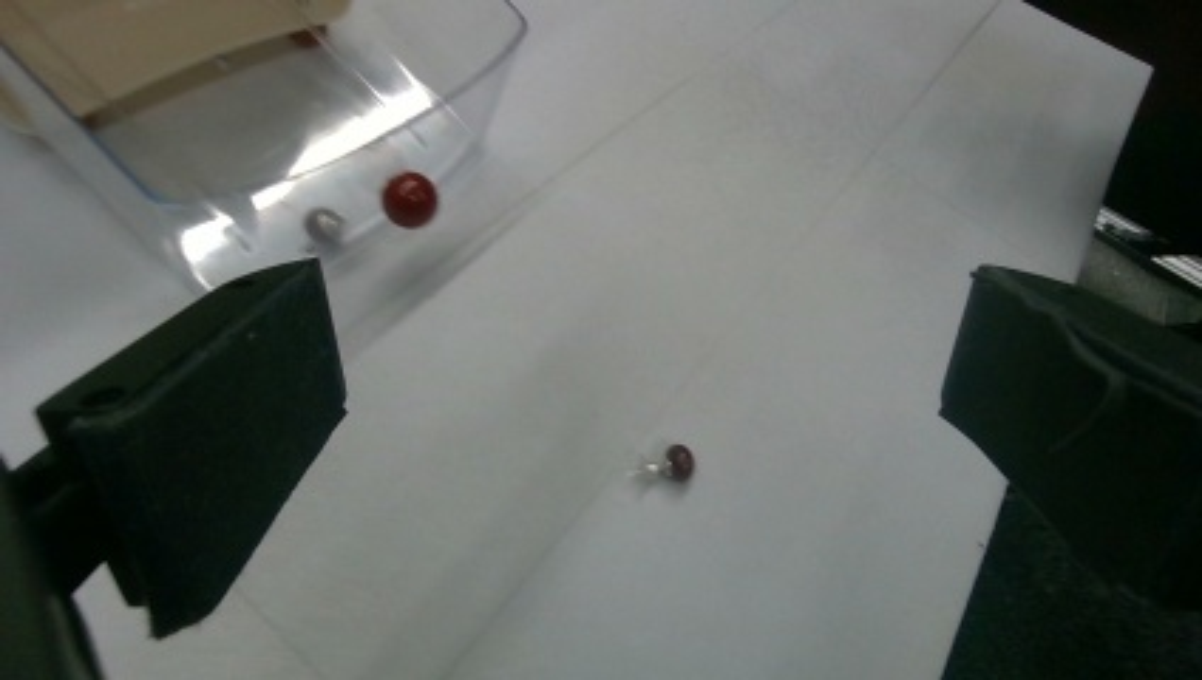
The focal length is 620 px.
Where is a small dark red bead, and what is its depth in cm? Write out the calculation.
Pixel: (412, 191)
Opposite edges: (411, 174), (411, 228)
Apparent span = 228 − 174 = 54 px
True span ≈ 1.6 cm
Depth = focal length × true span / apparent span = 620 × 1.6 / 54 = 18.4 cm
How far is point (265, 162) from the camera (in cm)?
21.9
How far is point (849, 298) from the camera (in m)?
0.242
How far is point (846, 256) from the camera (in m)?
0.255
